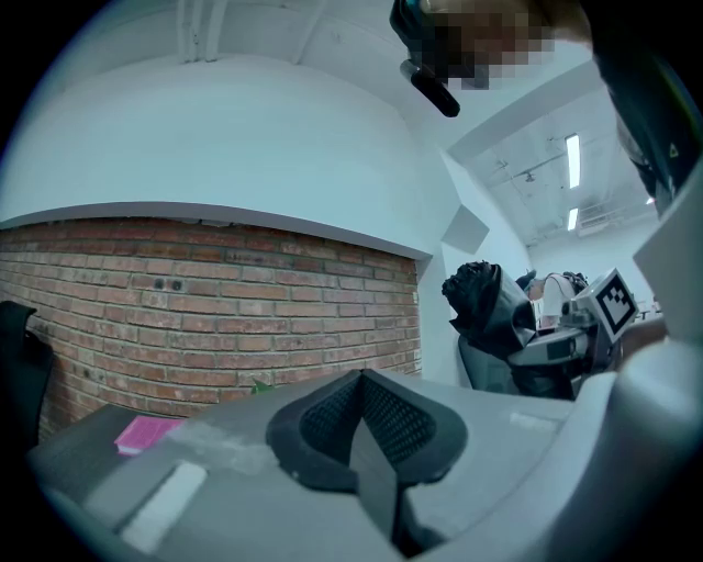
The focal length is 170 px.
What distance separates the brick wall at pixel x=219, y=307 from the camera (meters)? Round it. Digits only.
0.44
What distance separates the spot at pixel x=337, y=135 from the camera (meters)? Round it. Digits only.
0.64
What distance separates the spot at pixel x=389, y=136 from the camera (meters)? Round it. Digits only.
0.87
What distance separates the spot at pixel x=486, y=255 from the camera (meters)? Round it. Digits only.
1.22
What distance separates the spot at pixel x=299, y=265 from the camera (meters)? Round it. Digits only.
0.60
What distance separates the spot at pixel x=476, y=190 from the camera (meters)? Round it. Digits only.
0.90
